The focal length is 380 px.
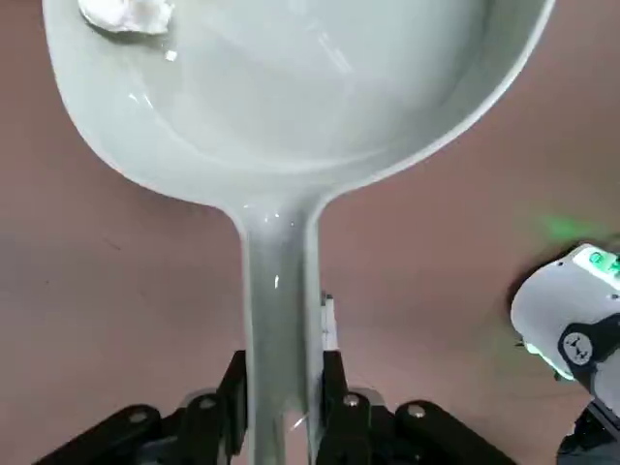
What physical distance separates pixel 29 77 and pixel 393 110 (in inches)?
14.95

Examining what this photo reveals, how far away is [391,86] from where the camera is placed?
0.185m

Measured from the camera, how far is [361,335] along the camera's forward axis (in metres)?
0.552

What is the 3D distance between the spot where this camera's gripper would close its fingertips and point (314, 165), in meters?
0.097

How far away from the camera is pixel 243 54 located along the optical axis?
198 mm

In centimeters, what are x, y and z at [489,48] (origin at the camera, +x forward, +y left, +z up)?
(15.9, -7.6, 7.9)

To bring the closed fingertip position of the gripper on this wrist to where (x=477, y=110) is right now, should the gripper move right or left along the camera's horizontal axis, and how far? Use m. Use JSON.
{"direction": "right", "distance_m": 0.069}

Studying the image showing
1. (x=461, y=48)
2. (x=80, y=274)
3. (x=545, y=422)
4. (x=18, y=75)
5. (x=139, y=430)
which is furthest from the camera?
(x=545, y=422)

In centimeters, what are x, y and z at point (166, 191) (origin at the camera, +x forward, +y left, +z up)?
(14.4, 5.6, 1.6)

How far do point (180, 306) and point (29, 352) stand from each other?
0.217 metres

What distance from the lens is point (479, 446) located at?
86 millimetres

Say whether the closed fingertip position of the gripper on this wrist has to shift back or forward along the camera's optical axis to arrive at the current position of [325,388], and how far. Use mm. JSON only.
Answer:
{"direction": "back", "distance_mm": 37}

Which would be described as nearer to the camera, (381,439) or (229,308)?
(381,439)

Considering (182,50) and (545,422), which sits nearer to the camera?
(182,50)

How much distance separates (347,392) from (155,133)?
0.154 metres

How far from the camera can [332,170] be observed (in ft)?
0.588

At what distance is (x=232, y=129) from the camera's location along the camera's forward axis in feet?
0.657

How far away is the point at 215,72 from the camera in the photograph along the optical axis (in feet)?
0.658

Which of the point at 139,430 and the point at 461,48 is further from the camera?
the point at 461,48

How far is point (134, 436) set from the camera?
0.315 feet

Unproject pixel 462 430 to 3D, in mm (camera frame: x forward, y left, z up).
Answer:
(93, -38, -49)

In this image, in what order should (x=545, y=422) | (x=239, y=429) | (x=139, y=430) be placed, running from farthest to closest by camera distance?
(x=545, y=422), (x=239, y=429), (x=139, y=430)

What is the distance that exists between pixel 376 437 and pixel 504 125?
1.449 feet

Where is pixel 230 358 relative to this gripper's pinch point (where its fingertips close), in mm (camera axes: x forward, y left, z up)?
(389, 110, -127)

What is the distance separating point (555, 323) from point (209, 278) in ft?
1.468

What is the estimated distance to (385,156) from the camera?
165 mm

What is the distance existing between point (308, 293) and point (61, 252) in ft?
1.416
